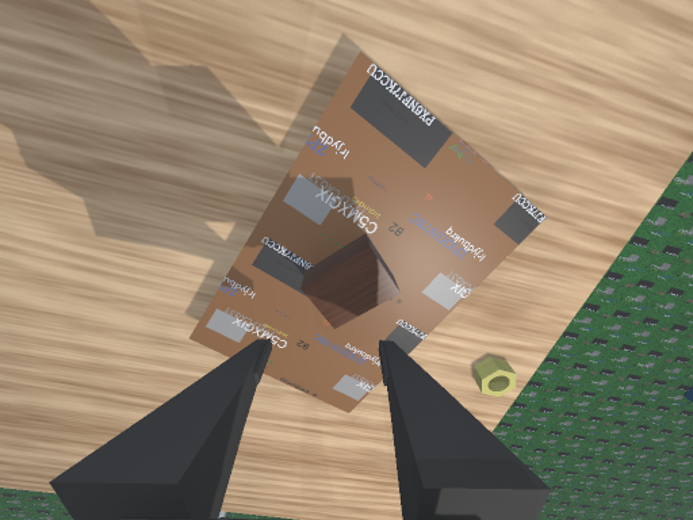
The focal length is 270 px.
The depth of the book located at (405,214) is 0.148 m.
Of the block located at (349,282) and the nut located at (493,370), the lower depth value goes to the block.
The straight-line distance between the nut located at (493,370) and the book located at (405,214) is 0.146 m.
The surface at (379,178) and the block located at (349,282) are 0.056 m apart.
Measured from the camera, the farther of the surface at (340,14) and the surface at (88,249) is the surface at (88,249).
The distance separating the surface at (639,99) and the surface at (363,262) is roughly 0.172 m.
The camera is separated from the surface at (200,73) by 0.136 m.
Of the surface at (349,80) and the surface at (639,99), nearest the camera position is the surface at (349,80).
